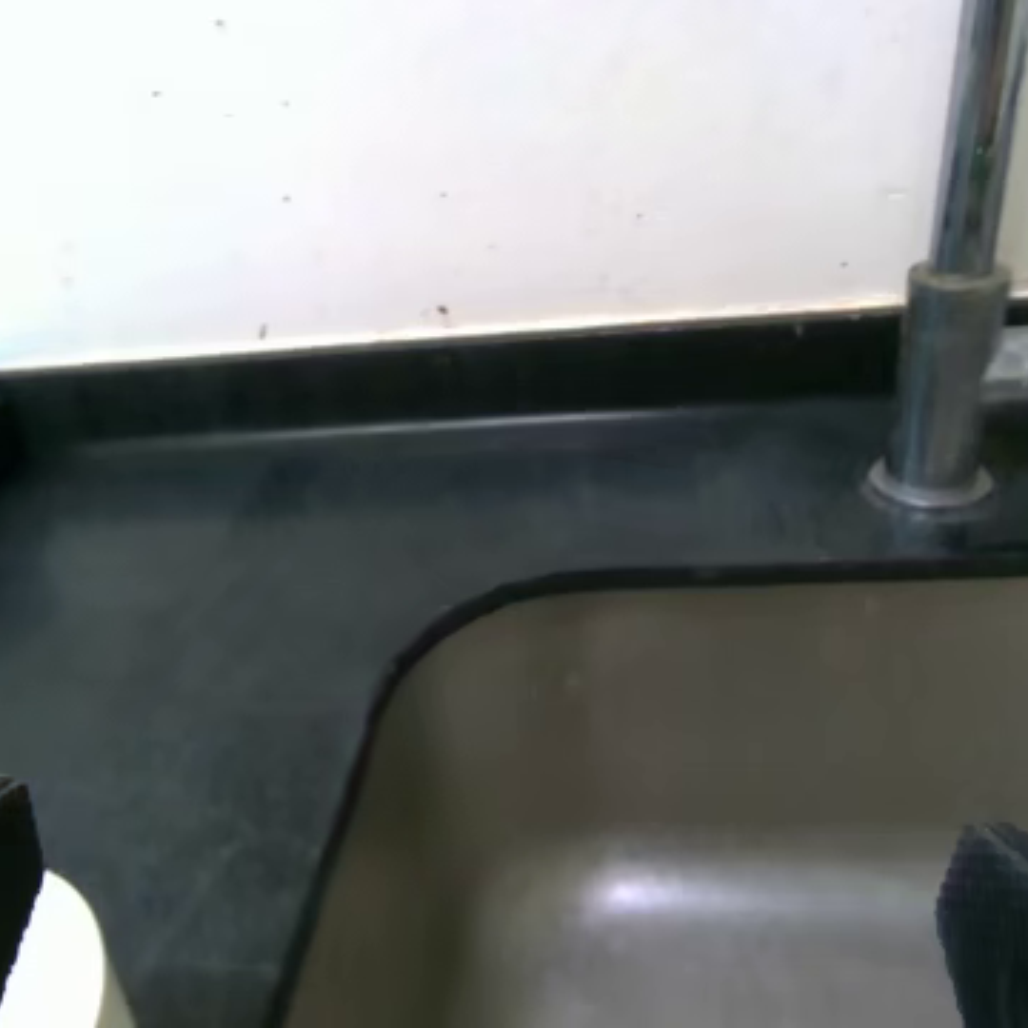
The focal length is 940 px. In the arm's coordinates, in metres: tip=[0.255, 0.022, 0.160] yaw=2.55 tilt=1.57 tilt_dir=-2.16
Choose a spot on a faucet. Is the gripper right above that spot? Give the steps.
Faucet: pixel (972, 361)
Going straight down, the gripper lands: below the image
Gap right in the image ~ 0.151 m
Gap up in the image ~ 0.270 m
Image right, in the arm's axes = (cos(yaw), sin(yaw)) = (cos(2.55), sin(2.55)) = (-0.830, 0.558)
Image up, in the arm's axes = (-sin(yaw), cos(yaw)) = (-0.558, -0.830)
Move = gap right * image right + gap up * image up = 0.151 * (-0.830, 0.558) + 0.270 * (-0.558, -0.830) = (-0.276, -0.140) m
New position = tip + move = (0.255, 0.022) + (-0.276, -0.140) = (-0.021, -0.118) m
Distance to move = sqrt((-0.276)**2 + (-0.140)**2) = 0.309 m
Lined up (within 0.02 m)? 0.309 >= 0.02, so no
